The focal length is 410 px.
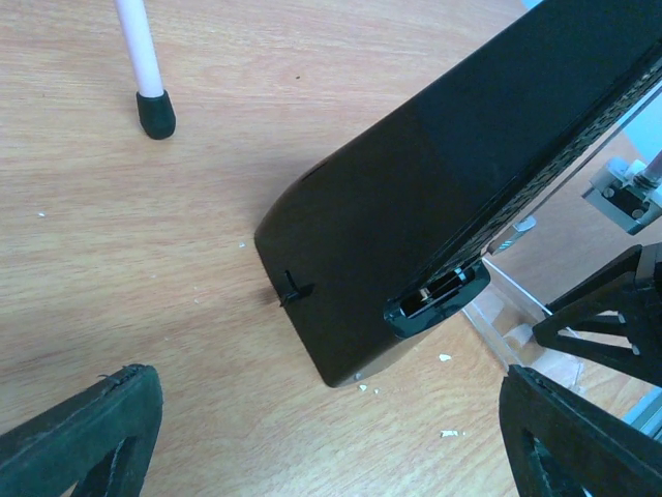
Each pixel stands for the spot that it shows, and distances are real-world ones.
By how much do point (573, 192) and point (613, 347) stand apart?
0.812ft

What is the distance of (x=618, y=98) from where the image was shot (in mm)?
109

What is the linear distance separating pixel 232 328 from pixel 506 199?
0.482ft

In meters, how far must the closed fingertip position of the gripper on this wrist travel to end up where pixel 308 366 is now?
0.13

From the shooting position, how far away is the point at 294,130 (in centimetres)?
30.2

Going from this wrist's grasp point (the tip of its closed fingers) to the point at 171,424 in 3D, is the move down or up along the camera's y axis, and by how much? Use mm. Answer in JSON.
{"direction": "down", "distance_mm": 46}

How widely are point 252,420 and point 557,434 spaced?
154mm

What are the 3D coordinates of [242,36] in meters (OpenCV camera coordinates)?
(-0.069, -0.169, 0.327)

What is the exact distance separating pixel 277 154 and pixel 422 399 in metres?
0.18

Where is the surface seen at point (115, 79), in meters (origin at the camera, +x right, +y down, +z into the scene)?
(-0.134, -0.105, 0.253)

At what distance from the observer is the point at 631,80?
0.10 meters

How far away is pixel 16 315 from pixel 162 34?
0.710 feet

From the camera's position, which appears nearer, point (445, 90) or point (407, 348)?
point (445, 90)

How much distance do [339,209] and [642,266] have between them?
195 mm

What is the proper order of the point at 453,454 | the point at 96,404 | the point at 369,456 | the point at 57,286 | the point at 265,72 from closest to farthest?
the point at 96,404 → the point at 57,286 → the point at 369,456 → the point at 453,454 → the point at 265,72

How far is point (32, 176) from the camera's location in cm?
20.4

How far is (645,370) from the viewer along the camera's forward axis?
0.24 m

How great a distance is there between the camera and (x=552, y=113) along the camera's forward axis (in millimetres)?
116

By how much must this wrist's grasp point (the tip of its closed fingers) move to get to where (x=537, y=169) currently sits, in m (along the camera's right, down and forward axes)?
(0.064, -0.057, 0.028)

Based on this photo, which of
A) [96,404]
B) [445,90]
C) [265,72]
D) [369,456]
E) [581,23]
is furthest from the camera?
[265,72]

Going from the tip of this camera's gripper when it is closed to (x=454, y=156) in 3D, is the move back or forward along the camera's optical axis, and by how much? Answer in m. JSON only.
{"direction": "forward", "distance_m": 0.042}

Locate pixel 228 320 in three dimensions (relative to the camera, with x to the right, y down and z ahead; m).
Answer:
(-0.052, 0.039, 0.213)

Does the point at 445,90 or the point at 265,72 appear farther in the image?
the point at 265,72

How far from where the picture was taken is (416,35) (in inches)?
18.18

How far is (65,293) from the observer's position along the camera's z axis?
18.6cm

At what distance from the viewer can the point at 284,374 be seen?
21.3cm

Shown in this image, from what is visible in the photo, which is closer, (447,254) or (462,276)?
(447,254)
